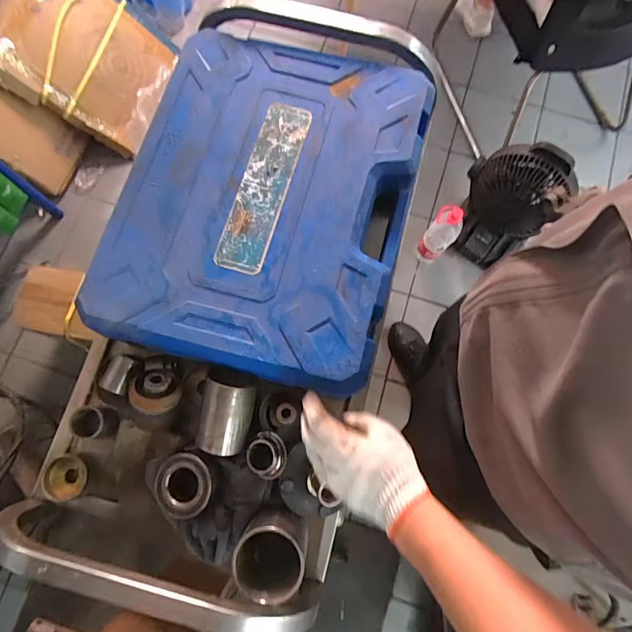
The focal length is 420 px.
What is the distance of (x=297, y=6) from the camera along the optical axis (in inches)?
26.14

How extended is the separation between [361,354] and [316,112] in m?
0.389

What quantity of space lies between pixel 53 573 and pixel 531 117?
2017mm

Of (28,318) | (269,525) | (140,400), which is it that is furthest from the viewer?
(28,318)

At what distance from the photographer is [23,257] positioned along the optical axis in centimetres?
157.1

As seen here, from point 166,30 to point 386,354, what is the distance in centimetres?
186.0

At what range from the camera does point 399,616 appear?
1.234m

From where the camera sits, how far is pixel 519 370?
31.7 centimetres

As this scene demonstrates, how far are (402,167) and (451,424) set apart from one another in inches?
14.67

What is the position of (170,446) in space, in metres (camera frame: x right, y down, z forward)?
(-0.221, 0.200, 0.634)

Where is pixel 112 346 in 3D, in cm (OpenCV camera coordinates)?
(-33.0, 4.9, 67.3)

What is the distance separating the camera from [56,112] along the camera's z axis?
153.8 centimetres

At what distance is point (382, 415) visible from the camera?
1.378 m

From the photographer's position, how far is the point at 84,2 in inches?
62.57

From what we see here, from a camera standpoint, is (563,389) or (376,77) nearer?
(563,389)

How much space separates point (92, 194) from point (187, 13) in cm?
109.5

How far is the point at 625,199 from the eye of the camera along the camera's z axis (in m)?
0.300

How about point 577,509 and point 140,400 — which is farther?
point 140,400

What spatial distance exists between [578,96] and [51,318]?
2.024 metres

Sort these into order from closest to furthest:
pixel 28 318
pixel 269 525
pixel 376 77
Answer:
1. pixel 269 525
2. pixel 376 77
3. pixel 28 318

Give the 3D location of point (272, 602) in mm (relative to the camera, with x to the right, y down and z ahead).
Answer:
(-51, 340, 493)

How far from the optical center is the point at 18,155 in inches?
59.45
